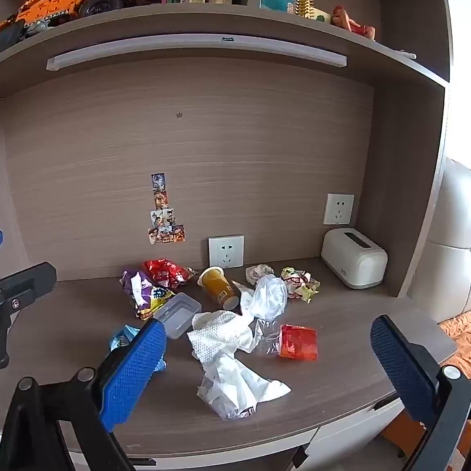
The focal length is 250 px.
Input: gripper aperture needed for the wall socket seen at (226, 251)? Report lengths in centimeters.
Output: Just about 8.4 cm.
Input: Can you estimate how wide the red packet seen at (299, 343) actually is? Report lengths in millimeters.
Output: Close to 58 mm.
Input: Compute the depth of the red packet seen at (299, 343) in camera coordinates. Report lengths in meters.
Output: It's about 0.370 m away.
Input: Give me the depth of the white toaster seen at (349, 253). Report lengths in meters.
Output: Close to 0.572 m.
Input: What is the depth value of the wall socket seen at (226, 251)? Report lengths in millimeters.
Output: Around 604 mm.
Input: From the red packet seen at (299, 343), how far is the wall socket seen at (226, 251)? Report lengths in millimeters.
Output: ~312 mm
